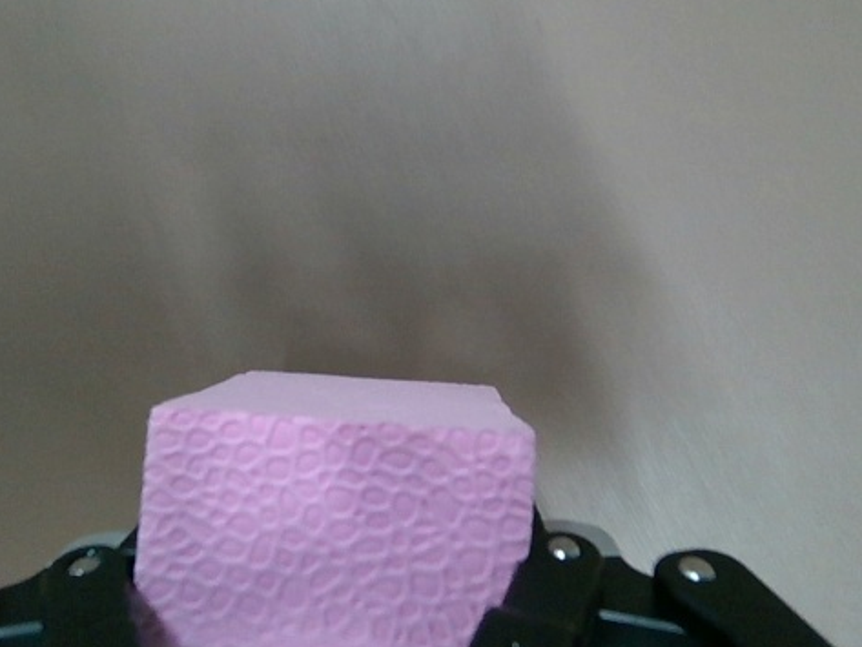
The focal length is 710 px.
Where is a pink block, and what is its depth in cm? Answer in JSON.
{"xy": [330, 516], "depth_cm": 10.4}
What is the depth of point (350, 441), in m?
0.106
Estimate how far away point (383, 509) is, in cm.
10.4
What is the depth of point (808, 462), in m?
0.182
